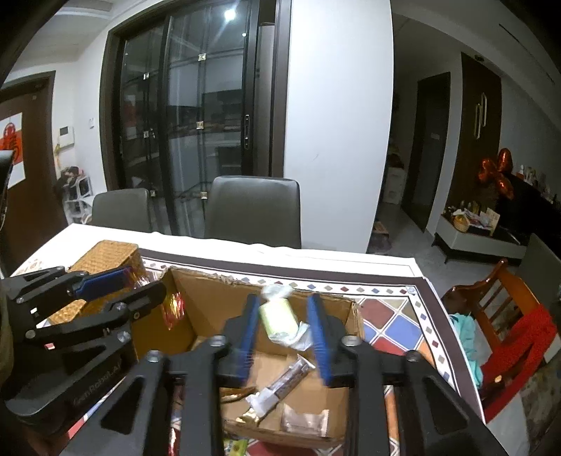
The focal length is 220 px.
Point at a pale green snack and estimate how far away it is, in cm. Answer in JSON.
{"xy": [277, 315], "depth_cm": 12.0}
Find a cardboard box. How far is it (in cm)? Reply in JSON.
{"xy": [213, 300], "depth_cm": 26.0}
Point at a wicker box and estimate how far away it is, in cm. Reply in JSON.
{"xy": [106, 255], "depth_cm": 35.5}
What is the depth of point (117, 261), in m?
0.343
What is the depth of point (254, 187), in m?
0.824
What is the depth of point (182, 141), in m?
1.310
